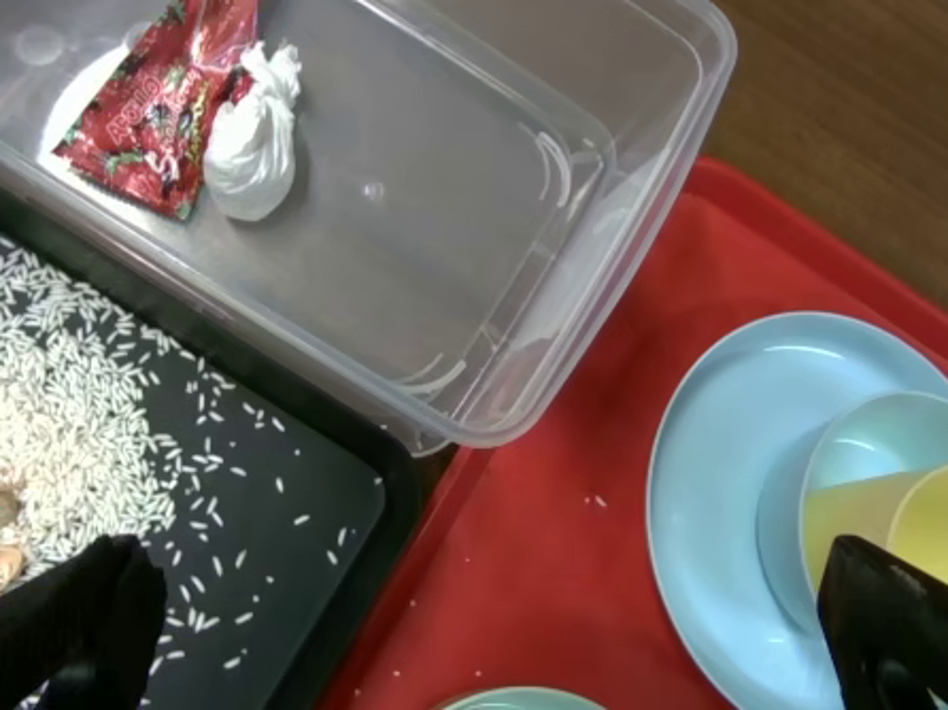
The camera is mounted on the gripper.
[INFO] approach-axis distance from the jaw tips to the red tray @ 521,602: 13.3 centimetres
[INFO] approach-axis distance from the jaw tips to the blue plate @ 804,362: 22.1 centimetres
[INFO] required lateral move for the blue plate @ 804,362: Right
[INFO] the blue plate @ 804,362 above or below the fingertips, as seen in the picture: Above
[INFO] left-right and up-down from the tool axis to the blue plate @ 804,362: 15.1 centimetres to the right and 8.9 centimetres down
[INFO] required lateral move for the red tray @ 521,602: Right
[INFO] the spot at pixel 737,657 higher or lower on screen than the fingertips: Lower
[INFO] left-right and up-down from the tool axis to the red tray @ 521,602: 1.2 centimetres to the right and 15.3 centimetres down
